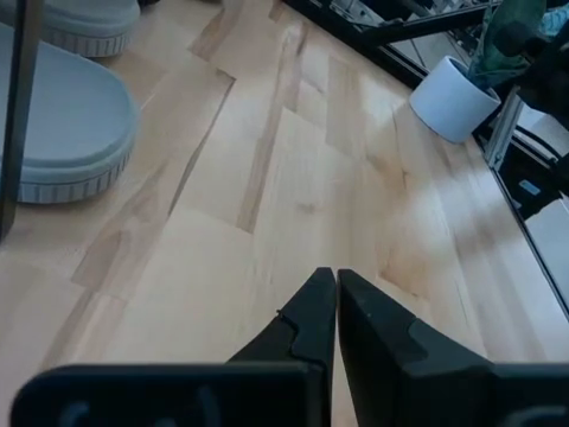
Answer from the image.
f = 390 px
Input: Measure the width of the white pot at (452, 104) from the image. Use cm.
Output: 9.1 cm
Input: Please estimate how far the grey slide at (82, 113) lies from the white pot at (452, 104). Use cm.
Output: 43.7 cm
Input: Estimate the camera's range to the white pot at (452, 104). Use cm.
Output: 47.9 cm
